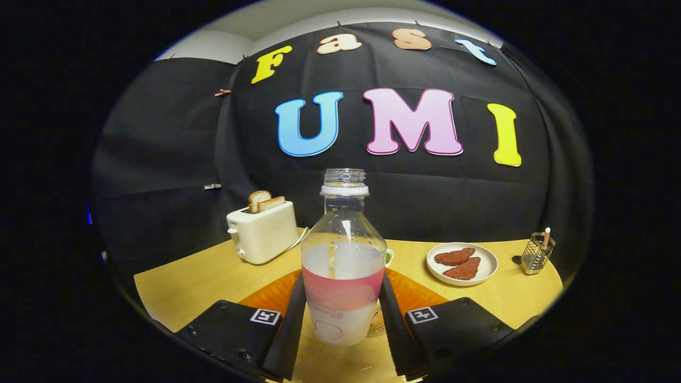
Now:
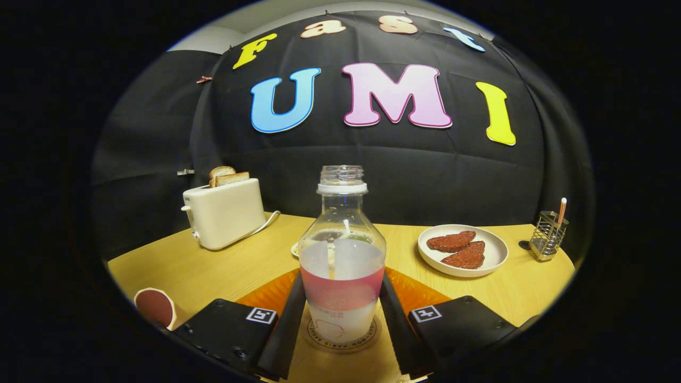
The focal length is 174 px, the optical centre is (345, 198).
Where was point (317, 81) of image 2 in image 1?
[340, 106]
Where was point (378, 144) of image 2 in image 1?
[396, 171]
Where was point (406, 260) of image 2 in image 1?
[416, 271]
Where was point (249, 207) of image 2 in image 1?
[285, 227]
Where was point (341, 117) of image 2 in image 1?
[364, 145]
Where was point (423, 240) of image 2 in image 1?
[431, 256]
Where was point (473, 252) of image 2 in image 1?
[469, 266]
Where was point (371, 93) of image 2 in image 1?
[391, 122]
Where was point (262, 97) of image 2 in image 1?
[287, 119]
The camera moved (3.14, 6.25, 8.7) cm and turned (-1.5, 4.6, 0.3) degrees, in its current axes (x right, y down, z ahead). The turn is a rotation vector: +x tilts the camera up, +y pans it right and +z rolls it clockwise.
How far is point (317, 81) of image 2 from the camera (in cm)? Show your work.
In image 1: (340, 106)
Lens distortion: too large to triangulate
Depth by eye ≈ 48.0 cm
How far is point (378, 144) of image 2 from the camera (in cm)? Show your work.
In image 1: (396, 171)
Lens distortion: too large to triangulate
Depth by eye ≈ 49.1 cm
